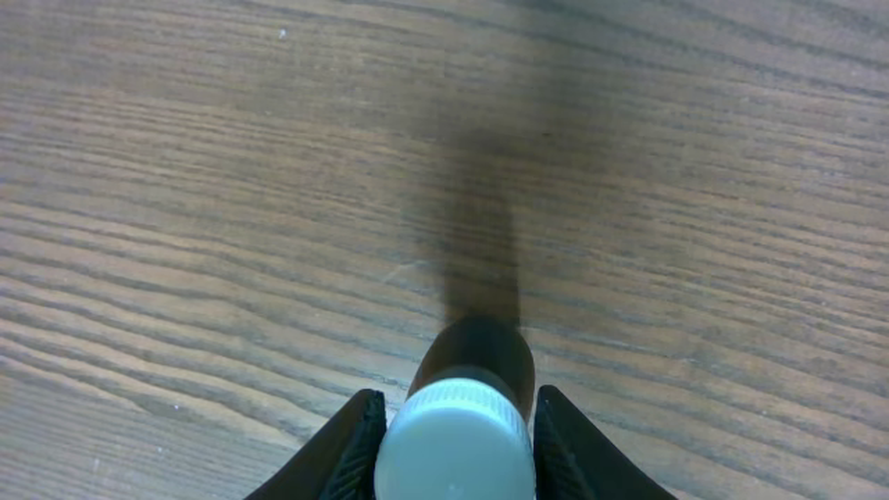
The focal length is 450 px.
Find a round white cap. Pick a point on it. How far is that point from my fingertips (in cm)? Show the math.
Where the fingertips would meet: pixel (443, 411), depth ~ 9.5 cm
Round white cap: pixel (454, 456), depth ~ 6.9 cm
Ahead = object depth - fingertip depth = 6.9 - 9.5 = -2.6 cm
Right of the fingertips ~ 0.2 cm
Down from the fingertips ~ -0.2 cm
Straight-line distance = sqrt(ahead**2 + right**2 + down**2) = sqrt((-2.6)**2 + 0.2**2 + (-0.2)**2) = 2.6 cm
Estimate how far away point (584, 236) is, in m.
0.192
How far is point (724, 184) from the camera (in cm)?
18.8
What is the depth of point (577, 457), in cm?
6.4
